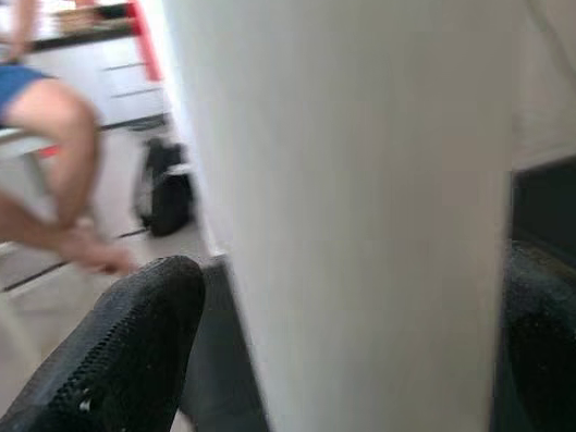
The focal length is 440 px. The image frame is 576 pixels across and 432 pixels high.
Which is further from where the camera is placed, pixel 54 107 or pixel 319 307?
pixel 54 107

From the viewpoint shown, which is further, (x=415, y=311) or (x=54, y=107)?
(x=54, y=107)

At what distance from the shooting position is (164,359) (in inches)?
2.94

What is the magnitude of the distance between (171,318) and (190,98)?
0.129ft

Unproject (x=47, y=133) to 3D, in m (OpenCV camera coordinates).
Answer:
(-0.539, -0.185, 1.004)

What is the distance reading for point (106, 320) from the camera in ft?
0.224

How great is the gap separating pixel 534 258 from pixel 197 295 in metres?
0.067

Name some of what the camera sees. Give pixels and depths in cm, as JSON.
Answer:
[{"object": "seated person", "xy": [32, 124], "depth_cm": 98.5}]

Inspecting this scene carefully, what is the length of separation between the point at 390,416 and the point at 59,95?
1115 mm

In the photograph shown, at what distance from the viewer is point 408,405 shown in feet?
0.238

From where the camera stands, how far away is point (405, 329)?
0.067 meters

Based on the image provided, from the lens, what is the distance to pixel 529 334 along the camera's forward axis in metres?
0.072

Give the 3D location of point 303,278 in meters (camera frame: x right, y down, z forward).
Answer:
(0.002, 0.009, 0.064)

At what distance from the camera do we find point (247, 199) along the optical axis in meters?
0.061

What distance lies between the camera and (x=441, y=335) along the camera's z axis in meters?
0.069

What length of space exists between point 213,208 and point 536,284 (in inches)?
2.18

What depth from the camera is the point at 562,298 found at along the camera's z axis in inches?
2.69
